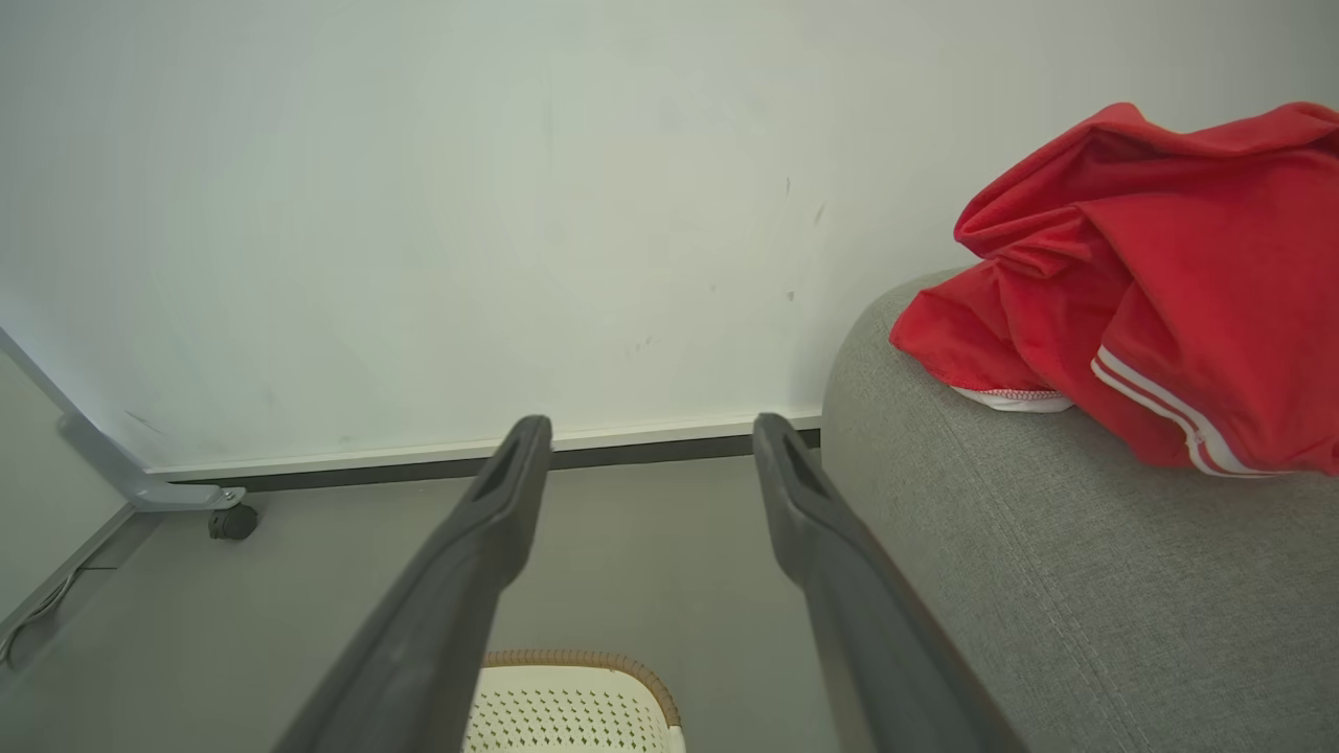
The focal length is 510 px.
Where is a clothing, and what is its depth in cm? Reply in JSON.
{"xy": [1152, 294], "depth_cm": 19.5}
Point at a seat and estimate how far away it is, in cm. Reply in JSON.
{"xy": [1046, 585], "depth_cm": 23.2}
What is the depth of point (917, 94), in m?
0.464
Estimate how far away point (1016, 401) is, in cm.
28.4
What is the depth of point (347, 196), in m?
0.550
